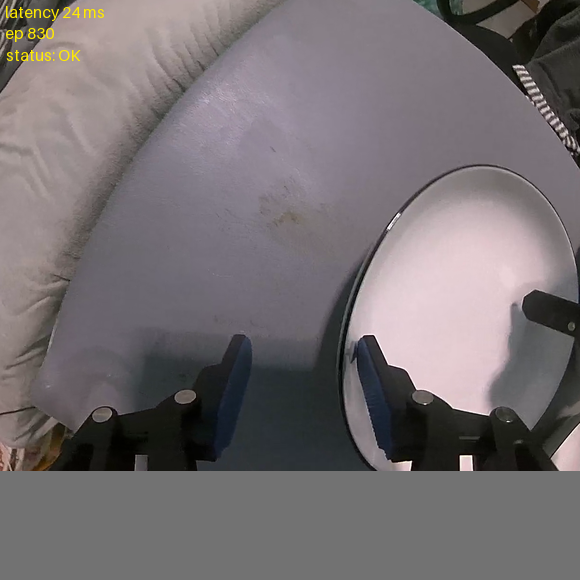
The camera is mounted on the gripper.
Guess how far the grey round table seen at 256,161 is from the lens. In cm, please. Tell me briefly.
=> Roughly 13.0 centimetres.
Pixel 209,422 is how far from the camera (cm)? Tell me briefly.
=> 6.4 centimetres or so.
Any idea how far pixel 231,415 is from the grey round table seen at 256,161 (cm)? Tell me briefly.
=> Roughly 10.5 centimetres in a straight line.
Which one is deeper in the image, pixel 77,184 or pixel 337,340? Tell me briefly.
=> Pixel 77,184.
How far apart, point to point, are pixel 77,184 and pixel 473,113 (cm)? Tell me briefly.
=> ~49.5 centimetres
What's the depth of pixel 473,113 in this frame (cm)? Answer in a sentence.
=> I'd say 15.0 centimetres.
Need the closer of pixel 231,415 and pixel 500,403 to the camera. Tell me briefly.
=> Pixel 231,415, it seems.
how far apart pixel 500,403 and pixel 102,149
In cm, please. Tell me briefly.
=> 55.3 centimetres or so.
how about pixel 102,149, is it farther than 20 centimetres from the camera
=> Yes
